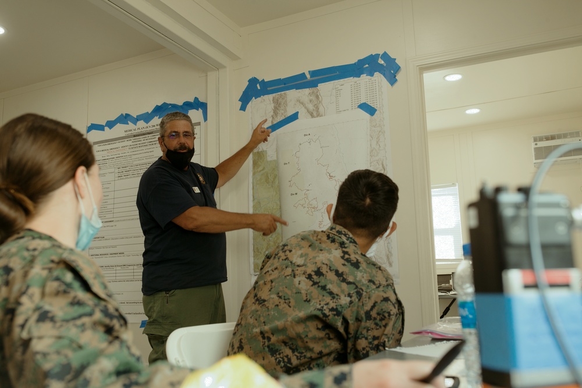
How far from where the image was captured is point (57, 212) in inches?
32.6

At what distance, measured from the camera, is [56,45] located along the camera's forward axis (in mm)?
3053

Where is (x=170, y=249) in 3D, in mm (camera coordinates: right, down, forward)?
(-580, 266, 2270)

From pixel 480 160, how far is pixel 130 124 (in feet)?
13.2

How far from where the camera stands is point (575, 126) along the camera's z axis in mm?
5070

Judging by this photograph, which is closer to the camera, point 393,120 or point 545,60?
point 393,120

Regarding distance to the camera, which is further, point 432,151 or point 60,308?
point 432,151

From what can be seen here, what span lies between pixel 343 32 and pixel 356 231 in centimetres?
160

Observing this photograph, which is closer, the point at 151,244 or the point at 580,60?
the point at 151,244

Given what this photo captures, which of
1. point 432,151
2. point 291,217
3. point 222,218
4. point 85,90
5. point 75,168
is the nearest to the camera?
point 75,168

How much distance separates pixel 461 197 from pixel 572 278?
17.9 feet

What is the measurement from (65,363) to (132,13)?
210 centimetres

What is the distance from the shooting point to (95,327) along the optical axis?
2.14ft

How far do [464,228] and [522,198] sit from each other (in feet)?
0.34

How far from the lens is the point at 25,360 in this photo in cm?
62

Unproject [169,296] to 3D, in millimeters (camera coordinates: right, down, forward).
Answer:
(-580, 490, 2248)

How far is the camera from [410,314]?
2.36 m

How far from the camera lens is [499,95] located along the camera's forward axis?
14.8 ft

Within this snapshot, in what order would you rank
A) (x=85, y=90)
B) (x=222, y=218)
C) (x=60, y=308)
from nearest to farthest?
(x=60, y=308)
(x=222, y=218)
(x=85, y=90)

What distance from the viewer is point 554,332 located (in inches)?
17.5

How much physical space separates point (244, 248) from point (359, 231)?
143 cm

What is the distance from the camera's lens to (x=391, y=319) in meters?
1.19

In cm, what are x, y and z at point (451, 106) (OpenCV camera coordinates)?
(163, -89, 481)
